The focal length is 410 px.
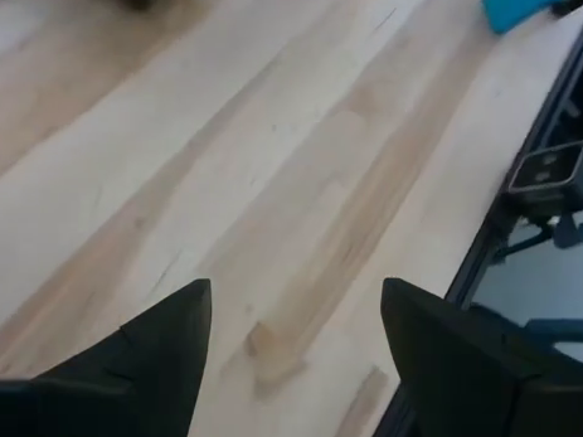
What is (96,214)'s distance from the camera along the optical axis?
18.3 cm

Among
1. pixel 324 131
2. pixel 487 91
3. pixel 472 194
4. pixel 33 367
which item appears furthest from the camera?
pixel 487 91

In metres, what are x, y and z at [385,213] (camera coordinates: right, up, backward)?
(0.060, 0.003, -0.265)

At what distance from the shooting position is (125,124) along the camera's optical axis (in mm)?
195

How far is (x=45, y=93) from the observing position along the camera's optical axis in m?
0.180

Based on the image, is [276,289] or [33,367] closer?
[33,367]

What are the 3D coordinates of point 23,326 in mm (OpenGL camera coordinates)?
(-114, -46, -163)

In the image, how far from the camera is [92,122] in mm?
188

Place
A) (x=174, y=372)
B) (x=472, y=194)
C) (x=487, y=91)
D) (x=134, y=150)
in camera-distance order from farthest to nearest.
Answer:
(x=487, y=91) → (x=472, y=194) → (x=134, y=150) → (x=174, y=372)

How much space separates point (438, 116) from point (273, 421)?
0.759 feet

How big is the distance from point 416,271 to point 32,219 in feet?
0.724

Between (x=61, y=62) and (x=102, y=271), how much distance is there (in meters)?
0.101

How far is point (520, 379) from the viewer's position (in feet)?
0.196

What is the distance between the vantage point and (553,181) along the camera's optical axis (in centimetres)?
28.9

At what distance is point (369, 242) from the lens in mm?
256

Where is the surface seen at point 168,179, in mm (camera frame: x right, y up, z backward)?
(-62, 20, -202)

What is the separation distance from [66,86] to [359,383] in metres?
0.221

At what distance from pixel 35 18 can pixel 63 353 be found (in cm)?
15.5

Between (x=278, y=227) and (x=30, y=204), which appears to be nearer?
(x=30, y=204)

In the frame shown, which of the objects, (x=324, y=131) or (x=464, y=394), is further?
(x=324, y=131)

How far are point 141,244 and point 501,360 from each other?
0.164 m

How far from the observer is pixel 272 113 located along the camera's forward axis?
23.6 cm

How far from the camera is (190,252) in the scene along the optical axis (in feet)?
0.662
